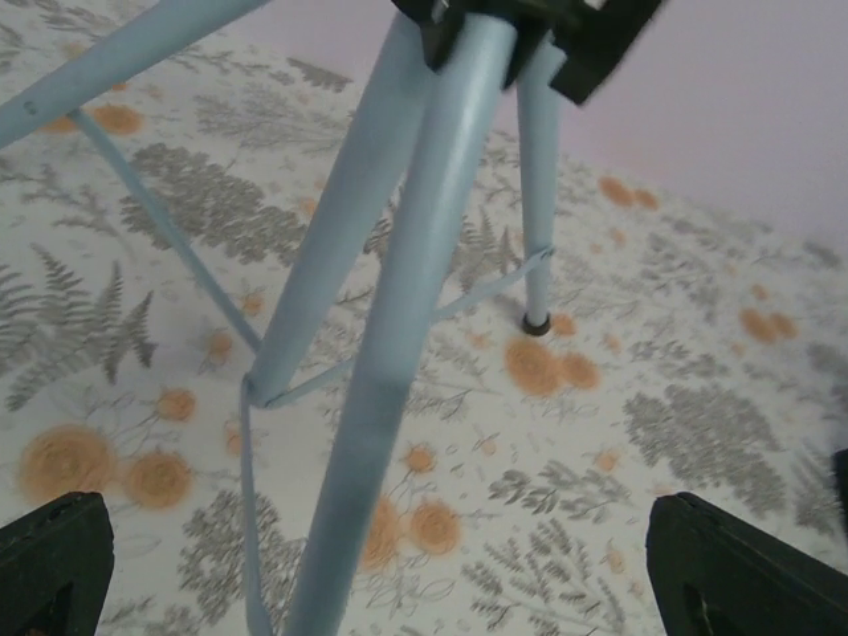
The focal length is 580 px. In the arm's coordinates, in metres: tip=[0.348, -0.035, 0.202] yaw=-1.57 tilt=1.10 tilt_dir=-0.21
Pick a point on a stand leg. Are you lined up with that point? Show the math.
Stand leg: pixel (467, 92)
Spot straight below the gripper: (302, 579)
Offset right in the picture ~ 0.001 m
Offset up in the picture ~ 0.065 m
Picture right, in the arm's axes = (cos(yaw), sin(yaw)) = (cos(-1.57), sin(-1.57)) = (0.001, -1.000)
Picture up, in the arm's axes = (-sin(yaw), cos(yaw)) = (1.000, 0.001)
Move = offset right * picture right + offset up * picture up = 0.001 * (0.001, -1.000) + 0.065 * (1.000, 0.001) = (0.065, -0.001) m
New position = tip + move = (0.348, -0.035) + (0.065, -0.001) = (0.413, -0.036) m
Length of the move = sqrt(0.065**2 + (-0.001)**2) = 0.065 m
Lined up (within 0.02 m)? 0.065 >= 0.02, so no
